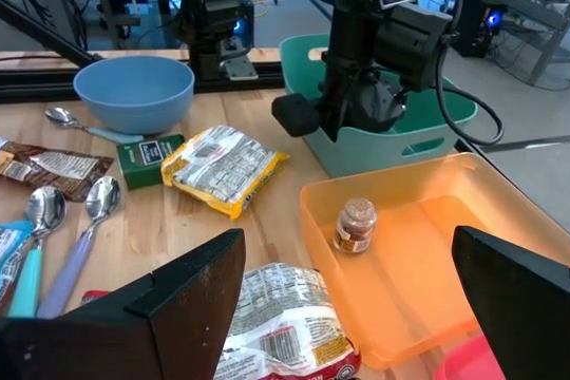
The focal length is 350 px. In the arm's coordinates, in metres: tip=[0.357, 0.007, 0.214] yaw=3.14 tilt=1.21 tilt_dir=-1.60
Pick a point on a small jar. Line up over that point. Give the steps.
Small jar: pixel (356, 223)
Where the gripper would land: below the picture
Offset right in the picture: about 0.034 m
Offset up in the picture: about 0.173 m
Picture right, in the arm's axes = (cos(yaw), sin(yaw)) = (cos(3.14), sin(3.14)) = (-1.000, 0.002)
Picture up, in the arm's axes = (-sin(yaw), cos(yaw)) = (-0.002, -1.000)
Move = offset right * picture right + offset up * picture up = 0.034 * (-1.000, 0.002) + 0.173 * (-0.002, -1.000) = (-0.034, -0.173) m
Goal = tip + move = (0.357, 0.007) + (-0.034, -0.173) = (0.323, -0.166) m
Distance to move = sqrt((-0.034)^2 + (-0.173)^2) = 0.176 m
Already lined up (within 0.02 m)? 0.176 >= 0.02, so no
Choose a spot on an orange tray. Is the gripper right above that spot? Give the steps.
Orange tray: pixel (394, 285)
Where the gripper would land: below the picture
Offset right in the picture: about 0.080 m
Offset up in the picture: about 0.137 m
Picture right, in the arm's axes = (cos(yaw), sin(yaw)) = (cos(3.14), sin(3.14)) = (-1.000, 0.002)
Picture up, in the arm's axes = (-sin(yaw), cos(yaw)) = (-0.002, -1.000)
Move = offset right * picture right + offset up * picture up = 0.080 * (-1.000, 0.002) + 0.137 * (-0.002, -1.000) = (-0.080, -0.137) m
Goal = tip + move = (0.357, 0.007) + (-0.080, -0.137) = (0.277, -0.130) m
Distance to move = sqrt((-0.080)^2 + (-0.137)^2) = 0.159 m
Lined up (within 0.02 m)? 0.159 >= 0.02, so no
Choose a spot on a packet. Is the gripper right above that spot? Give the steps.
Packet: pixel (217, 168)
Where the gripper would land: below the picture
Offset right in the picture: about -0.125 m
Offset up in the picture: about 0.253 m
Picture right, in the arm's axes = (cos(yaw), sin(yaw)) = (cos(3.14), sin(3.14)) = (-1.000, 0.002)
Picture up, in the arm's axes = (-sin(yaw), cos(yaw)) = (-0.002, -1.000)
Move = offset right * picture right + offset up * picture up = -0.125 * (-1.000, 0.002) + 0.253 * (-0.002, -1.000) = (0.124, -0.253) m
Goal = tip + move = (0.357, 0.007) + (0.124, -0.253) = (0.481, -0.246) m
Distance to move = sqrt(0.124^2 + (-0.253)^2) = 0.282 m
Lined up (within 0.02 m)? 0.282 >= 0.02, so no
